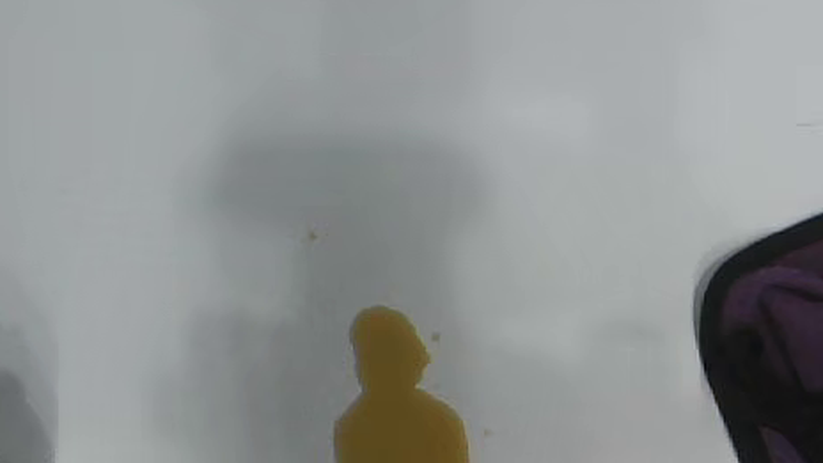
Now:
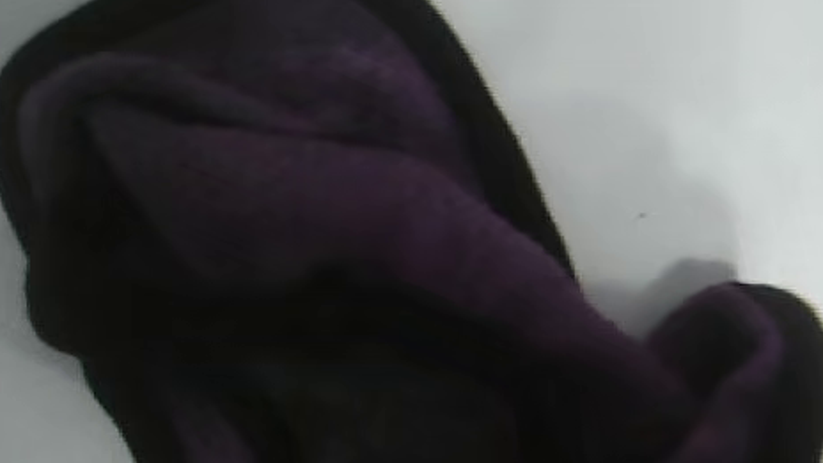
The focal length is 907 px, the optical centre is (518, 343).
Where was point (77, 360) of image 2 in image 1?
[722, 425]
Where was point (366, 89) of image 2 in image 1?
out of view
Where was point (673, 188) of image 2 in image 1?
out of view
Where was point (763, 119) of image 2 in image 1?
out of view
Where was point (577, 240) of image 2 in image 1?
out of view
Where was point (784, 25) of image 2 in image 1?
out of view
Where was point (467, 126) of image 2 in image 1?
out of view
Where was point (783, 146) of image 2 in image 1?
out of view
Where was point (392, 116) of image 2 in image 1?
out of view
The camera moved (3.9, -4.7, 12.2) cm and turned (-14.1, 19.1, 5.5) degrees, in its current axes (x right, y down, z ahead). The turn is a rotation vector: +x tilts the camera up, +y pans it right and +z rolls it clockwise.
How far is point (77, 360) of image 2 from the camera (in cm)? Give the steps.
Match in image 1: (722, 425)
Lens distortion: small
Corrected for the turn = (722, 425) rotated by (14.1, -19.1, -5.5) degrees = (411, 194)
Shift in x = 411 - 77 = 334 px
Pixels from centre = 411 - 518 = -107 px
Depth = (focal length * move right - pixels from centre * move ahead) / shift = (907 * 3.9 - (-107) * 12.2) / 334 = (3537.3 - (-1305.4)) / 334 = 4842.7 / 334 = 14.5 cm
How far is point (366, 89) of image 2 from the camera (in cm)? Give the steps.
Match in image 1: out of view, so can't triangulate
Depth: about 13.7 cm
